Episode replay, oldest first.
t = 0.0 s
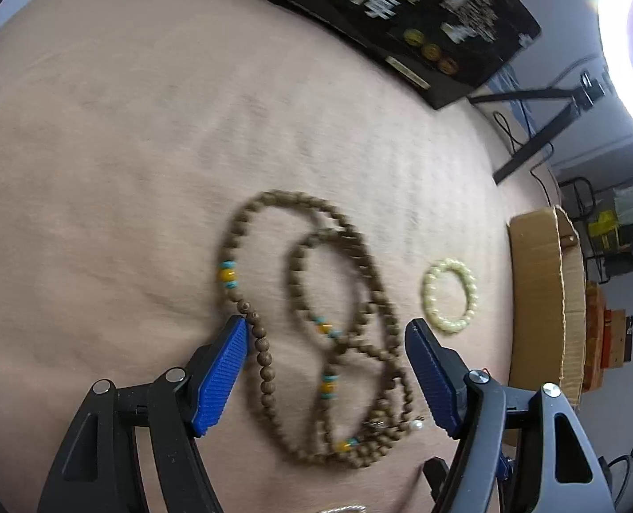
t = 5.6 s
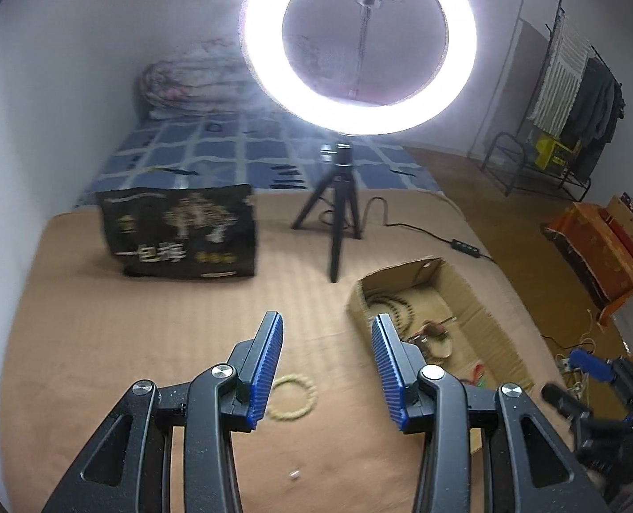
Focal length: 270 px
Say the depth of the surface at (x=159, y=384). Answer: 10.5 in
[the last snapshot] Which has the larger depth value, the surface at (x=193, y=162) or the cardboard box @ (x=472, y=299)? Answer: the surface at (x=193, y=162)
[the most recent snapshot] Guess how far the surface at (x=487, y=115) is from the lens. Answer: 63.1 in
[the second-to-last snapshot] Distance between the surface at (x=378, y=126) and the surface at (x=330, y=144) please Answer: 2.0 in
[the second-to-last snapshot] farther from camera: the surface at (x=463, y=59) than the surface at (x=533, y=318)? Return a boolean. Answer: false
